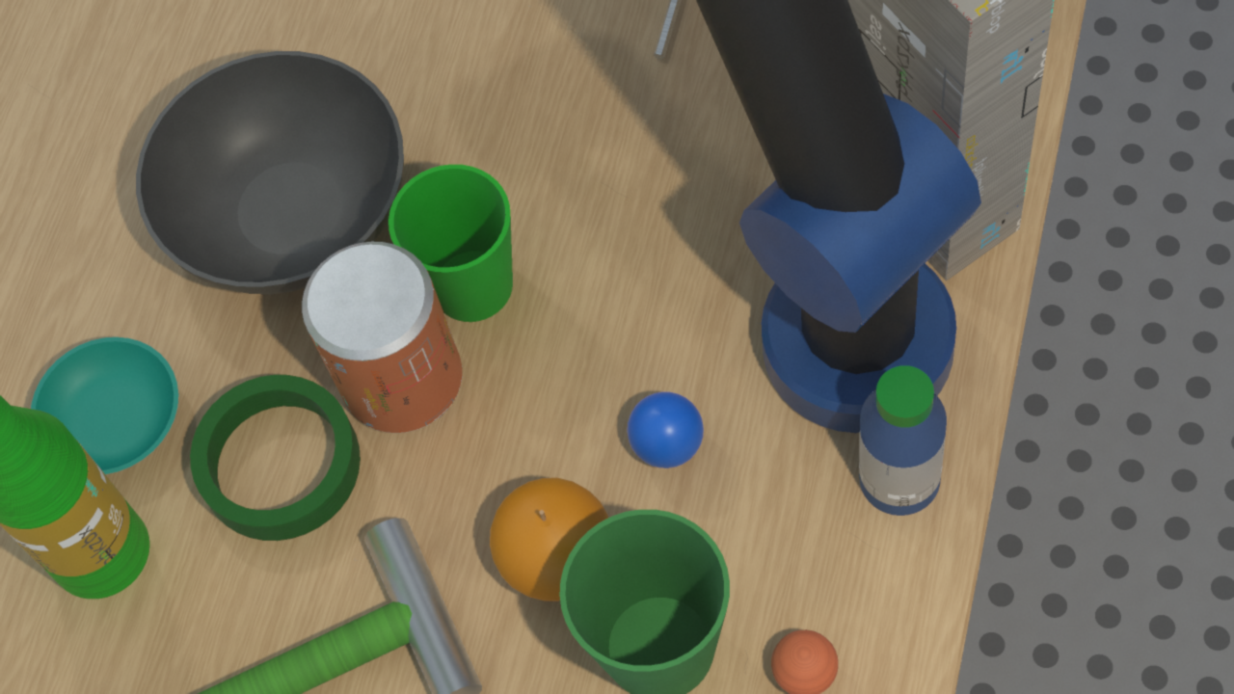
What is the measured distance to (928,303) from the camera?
4.073 ft

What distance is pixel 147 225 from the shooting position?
4.231 ft

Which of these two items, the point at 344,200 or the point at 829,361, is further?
the point at 344,200

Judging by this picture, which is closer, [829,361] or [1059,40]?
[829,361]

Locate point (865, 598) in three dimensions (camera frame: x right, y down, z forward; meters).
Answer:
(0.139, 0.141, 1.205)

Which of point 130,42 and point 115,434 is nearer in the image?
point 115,434

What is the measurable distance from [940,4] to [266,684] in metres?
0.52

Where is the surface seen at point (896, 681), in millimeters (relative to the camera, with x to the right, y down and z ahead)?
(154, 184, 1183)

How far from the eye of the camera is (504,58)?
4.541 ft

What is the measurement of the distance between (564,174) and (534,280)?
0.07 m

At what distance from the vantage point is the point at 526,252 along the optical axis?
1321 millimetres

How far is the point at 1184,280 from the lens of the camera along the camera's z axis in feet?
7.54

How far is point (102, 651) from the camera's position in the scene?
4.052ft

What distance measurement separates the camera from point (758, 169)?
133.1cm

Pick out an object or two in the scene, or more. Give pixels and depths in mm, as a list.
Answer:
- bottle (901, 442): 1141 mm
- can (383, 336): 1181 mm

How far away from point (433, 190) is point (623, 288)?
0.432 ft

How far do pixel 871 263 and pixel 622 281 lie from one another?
257 millimetres

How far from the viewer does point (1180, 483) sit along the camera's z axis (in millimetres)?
2199
